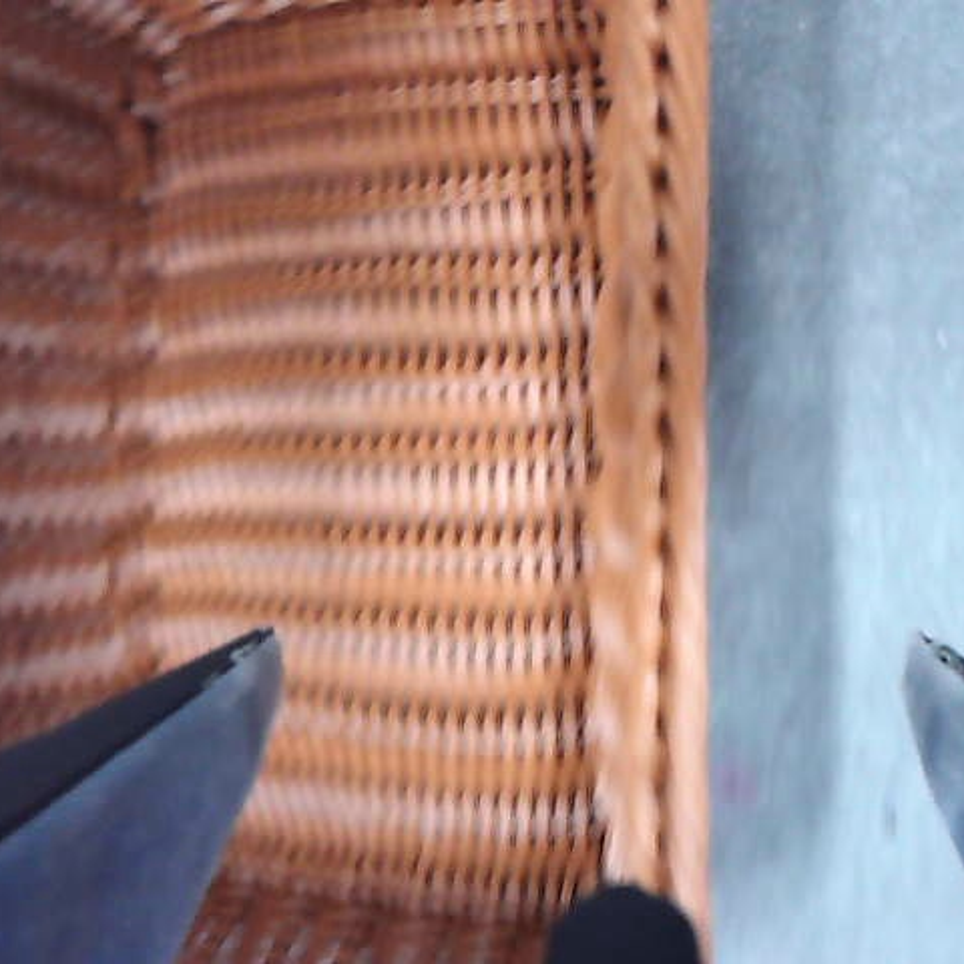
* **the brown wicker basket at <330, 282> horizontal side vs hand:** left
* **the brown wicker basket at <330, 282> approach depth from the jaw tips:** 121 mm
* **Up/down (gripper camera) from the gripper's centerline to the brown wicker basket at <330, 282>:** up
